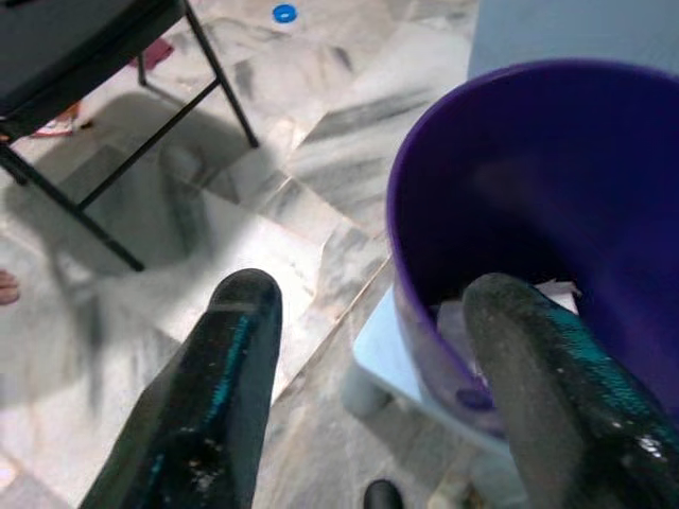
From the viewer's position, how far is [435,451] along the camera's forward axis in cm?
72.5

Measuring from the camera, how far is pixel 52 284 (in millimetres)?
916

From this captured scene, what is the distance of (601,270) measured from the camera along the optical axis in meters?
0.440

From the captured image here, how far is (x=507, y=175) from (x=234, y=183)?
74.2 cm

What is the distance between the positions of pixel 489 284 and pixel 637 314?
400 mm

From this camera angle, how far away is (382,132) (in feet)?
3.481

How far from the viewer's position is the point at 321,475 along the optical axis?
71.3 centimetres

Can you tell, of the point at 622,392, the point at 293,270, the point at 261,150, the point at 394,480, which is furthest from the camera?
the point at 261,150

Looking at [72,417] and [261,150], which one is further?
[261,150]

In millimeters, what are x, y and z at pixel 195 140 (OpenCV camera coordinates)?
(-370, -288, 1082)

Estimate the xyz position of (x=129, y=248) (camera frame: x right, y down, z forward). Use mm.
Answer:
(-467, -14, 944)

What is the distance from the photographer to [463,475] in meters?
0.706

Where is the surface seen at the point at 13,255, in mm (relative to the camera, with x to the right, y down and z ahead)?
(-733, 0, 955)

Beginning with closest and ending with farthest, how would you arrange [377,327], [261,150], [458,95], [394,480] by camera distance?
[458,95]
[377,327]
[394,480]
[261,150]

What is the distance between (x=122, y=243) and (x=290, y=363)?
47.4cm

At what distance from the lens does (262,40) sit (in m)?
1.251

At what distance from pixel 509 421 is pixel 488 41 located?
447mm

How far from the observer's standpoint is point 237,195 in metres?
0.995

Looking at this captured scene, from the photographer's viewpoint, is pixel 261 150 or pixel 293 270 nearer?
pixel 293 270

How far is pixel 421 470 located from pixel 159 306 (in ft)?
1.928

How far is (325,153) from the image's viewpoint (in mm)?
1039

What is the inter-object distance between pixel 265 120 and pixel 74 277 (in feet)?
1.887
